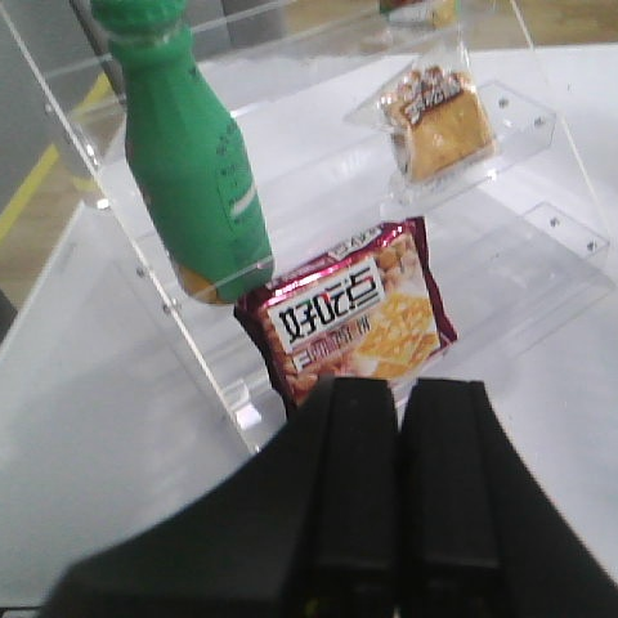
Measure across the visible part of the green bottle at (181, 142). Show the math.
Real size ≈ 6.2 cm
Opposite edges: (129, 165), (233, 121)
Size in pixels = √((233 - 129)² + (165 - 121)²) = 113 px
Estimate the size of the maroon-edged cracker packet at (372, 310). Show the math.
Real size ≈ 13.6 cm
Opposite edges: (267, 367), (433, 278)
Size in pixels = √((433 - 267)² + (367 - 278)²) = 188 px
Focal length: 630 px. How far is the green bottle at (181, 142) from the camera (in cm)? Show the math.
Distance from the camera = focal length · real size / size in pixels = 630 · 6.2 / 113 = 34.6 cm
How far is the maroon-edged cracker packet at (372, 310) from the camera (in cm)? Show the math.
Distance from the camera = focal length · real size / size in pixels = 630 · 13.6 / 188 = 45.6 cm
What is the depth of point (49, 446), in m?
0.474
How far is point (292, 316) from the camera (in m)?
0.397
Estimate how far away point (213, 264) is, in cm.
39.7
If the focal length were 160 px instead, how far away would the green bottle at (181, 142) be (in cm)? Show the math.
Distance from the camera = focal length · real size / size in pixels = 160 · 6.2 / 113 = 8.8 cm
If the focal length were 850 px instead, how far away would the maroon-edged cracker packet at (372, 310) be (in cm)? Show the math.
Distance from the camera = focal length · real size / size in pixels = 850 · 13.6 / 188 = 61.5 cm
